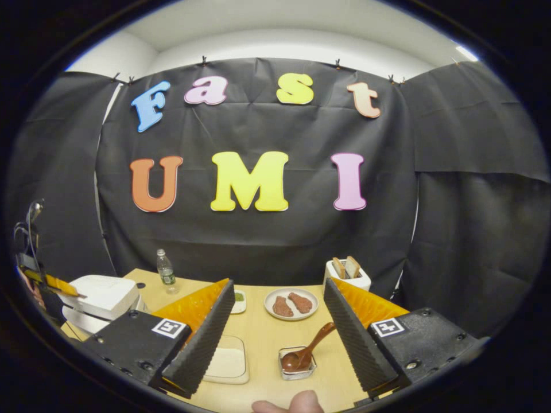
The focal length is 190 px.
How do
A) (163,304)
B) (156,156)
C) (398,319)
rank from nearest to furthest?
(398,319)
(163,304)
(156,156)

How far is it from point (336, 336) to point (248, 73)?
1.48 metres

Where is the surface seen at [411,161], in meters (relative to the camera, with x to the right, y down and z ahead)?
(0.831, -0.320, 0.880)

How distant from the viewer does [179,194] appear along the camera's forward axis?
82.1 cm

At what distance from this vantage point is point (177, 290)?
2.132 ft

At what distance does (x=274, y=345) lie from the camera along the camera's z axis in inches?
16.06

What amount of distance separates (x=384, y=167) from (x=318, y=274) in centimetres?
75.2

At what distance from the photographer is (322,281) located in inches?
34.85

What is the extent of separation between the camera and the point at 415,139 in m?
0.86

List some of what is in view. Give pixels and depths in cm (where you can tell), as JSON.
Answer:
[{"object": "cooker", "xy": [101, 298]}, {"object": "chopstick holder", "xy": [298, 375]}, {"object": "table", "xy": [264, 338], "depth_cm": 43.6}, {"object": "plate", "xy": [290, 304], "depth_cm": 61.9}, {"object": "bottle", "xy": [165, 269], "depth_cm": 60.8}, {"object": "toaster", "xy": [348, 274], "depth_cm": 61.1}]

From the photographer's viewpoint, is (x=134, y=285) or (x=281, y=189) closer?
(x=134, y=285)

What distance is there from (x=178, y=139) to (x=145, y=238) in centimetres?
61.2

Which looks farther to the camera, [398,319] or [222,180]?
[222,180]

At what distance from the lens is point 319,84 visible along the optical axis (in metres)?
0.86

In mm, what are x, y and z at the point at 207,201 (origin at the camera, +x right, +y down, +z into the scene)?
(-324, -27, 843)

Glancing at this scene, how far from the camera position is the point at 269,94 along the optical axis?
84.2 centimetres

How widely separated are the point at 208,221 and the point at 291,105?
0.80 meters

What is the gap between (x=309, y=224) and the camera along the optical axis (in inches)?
34.15
